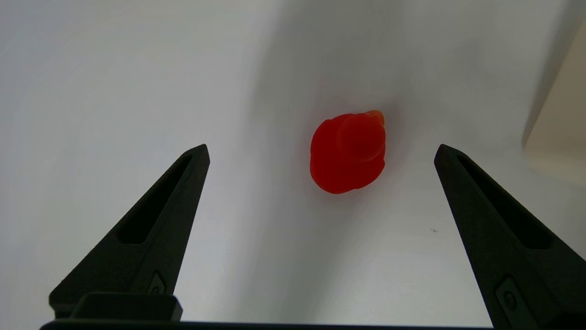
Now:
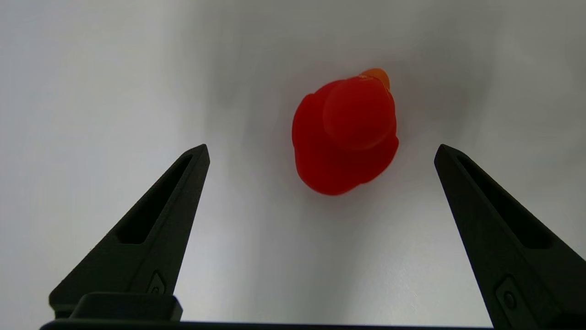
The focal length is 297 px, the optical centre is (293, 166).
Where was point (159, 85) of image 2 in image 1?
[196, 95]
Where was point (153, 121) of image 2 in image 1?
[185, 122]
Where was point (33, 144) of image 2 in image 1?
[86, 123]
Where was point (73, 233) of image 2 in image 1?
[101, 199]
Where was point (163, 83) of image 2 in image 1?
[199, 94]
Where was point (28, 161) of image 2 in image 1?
[79, 135]
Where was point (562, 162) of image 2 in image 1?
hidden
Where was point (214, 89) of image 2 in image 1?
[238, 106]
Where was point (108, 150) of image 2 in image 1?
[144, 138]
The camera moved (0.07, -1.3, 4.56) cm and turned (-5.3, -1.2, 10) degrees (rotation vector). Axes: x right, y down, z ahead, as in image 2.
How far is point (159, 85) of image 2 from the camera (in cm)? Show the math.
Same point in image 1: (196, 95)
Lens distortion: small
Corrected for the turn = (196, 95) rotated by (5.3, 1.2, -10) degrees = (187, 84)
Shift in x = 187 - 159 = 28 px
Pixels from centre = 187 - 293 = -106 px
Depth = (focal length * move right - pixels from centre * move ahead) / shift = (297 * 0.07 - (-106) * 4.56) / 28 = (20.79 - (-483.36)) / 28 = 504.15 / 28 = 18.0 cm
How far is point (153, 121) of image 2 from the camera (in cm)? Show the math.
Same point in image 1: (185, 122)
Lens distortion: small
Corrected for the turn = (185, 122) rotated by (5.3, 1.2, -10) degrees = (182, 113)
Shift in x = 182 - 153 = 29 px
Pixels from centre = 182 - 293 = -111 px
Depth = (focal length * move right - pixels from centre * move ahead) / shift = (297 * 0.07 - (-111) * 4.56) / 29 = (20.79 - (-506.16)) / 29 = 526.95 / 29 = 18.2 cm
